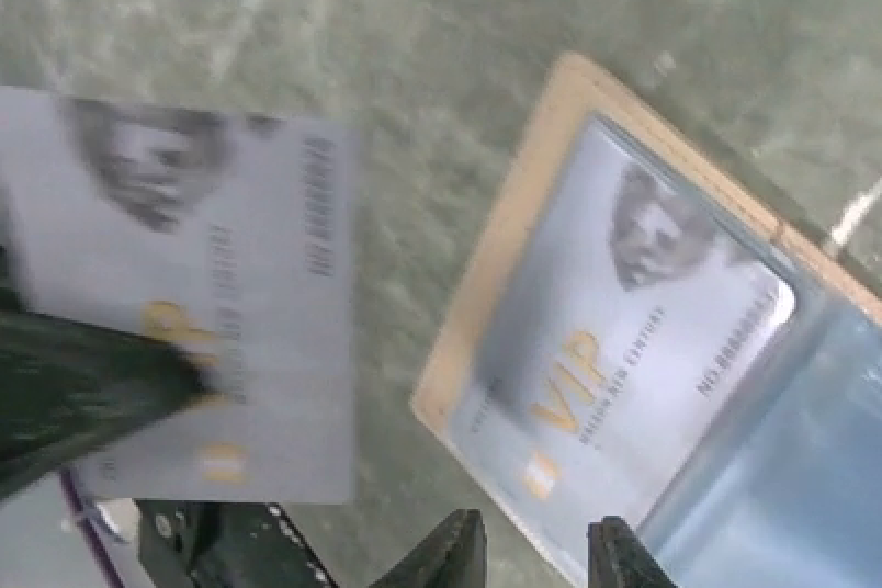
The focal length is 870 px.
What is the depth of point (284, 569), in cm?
32.0
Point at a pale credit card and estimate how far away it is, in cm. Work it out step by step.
Position in the image: (189, 229)
Endpoints: (23, 293), (353, 295)
Size in pixels = √((353 − 23)² + (295 − 293)²) = 330 px
Physical size ≈ 5.5 cm
Depth = focal length × physical size / size in pixels = 870 × 5.5 / 330 = 14.5 cm
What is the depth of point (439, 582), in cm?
10.7
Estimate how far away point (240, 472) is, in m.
0.17
